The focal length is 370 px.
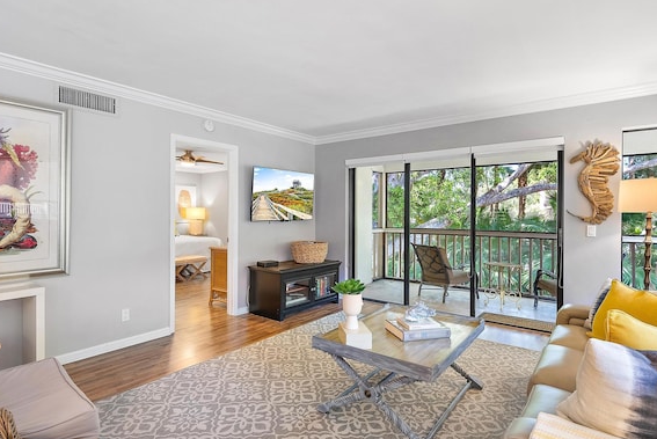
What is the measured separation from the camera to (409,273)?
5.06 metres

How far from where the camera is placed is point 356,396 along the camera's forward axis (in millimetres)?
2351

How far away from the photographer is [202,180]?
871 cm

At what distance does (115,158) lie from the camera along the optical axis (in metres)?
3.34

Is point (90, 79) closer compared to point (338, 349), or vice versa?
point (338, 349)

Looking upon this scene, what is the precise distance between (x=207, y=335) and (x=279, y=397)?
61.2 inches

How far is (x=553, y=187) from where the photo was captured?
4126 mm

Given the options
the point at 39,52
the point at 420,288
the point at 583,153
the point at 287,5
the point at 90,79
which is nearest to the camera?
the point at 287,5

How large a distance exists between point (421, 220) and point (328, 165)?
1.59m

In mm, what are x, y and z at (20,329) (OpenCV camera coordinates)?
(-2394, 854, 2821)

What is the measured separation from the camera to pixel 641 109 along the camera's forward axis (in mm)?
3480

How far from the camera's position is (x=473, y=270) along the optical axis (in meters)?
4.51

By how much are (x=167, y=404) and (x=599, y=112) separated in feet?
14.8

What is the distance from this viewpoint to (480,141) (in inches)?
170

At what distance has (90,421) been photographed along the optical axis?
1.60 m

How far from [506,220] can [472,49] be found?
2.53 meters

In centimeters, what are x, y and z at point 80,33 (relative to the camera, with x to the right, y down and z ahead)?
(-159, -120, 231)

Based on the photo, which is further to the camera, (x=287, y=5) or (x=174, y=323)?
(x=174, y=323)

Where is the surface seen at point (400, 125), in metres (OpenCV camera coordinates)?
(0.93, -1.22, 4.81)

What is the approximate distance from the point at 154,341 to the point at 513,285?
13.8 ft

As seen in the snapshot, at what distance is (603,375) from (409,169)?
3932 millimetres

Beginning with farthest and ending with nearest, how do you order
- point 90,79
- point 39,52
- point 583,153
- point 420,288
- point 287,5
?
point 420,288 > point 583,153 > point 90,79 > point 39,52 > point 287,5
